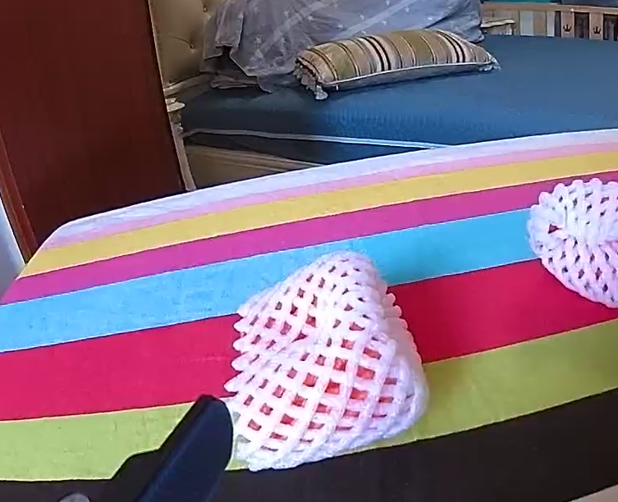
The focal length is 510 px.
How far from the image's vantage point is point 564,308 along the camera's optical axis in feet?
0.774

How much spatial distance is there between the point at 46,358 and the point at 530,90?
1229 mm

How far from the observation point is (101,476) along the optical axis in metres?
0.205

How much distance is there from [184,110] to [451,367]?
72.47 inches

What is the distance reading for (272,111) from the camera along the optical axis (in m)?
1.511

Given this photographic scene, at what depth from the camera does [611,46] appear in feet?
5.656

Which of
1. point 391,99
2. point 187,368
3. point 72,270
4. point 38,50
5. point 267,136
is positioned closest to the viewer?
point 187,368

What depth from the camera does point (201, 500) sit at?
0.095 m

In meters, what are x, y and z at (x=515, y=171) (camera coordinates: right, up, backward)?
(0.171, 0.069, -0.396)

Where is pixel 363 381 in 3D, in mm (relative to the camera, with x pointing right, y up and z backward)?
(17, -43, -165)

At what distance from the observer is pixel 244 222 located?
1.326 feet

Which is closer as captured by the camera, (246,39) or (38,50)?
(38,50)

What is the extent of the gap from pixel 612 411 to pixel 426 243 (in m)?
0.173

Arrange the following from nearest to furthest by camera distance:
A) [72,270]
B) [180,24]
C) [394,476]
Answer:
[394,476] < [72,270] < [180,24]

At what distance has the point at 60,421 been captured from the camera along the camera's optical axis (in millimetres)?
244

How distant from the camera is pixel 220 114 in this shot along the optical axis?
1.711 m

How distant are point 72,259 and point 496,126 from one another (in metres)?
0.898

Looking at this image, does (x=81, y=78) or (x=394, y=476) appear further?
(x=81, y=78)

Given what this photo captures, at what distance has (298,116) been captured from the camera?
56.48 inches

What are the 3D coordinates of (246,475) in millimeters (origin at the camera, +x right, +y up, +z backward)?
(-29, -90, -193)

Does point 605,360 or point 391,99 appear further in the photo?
point 391,99

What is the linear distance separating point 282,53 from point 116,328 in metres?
1.500

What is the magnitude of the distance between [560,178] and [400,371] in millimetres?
282
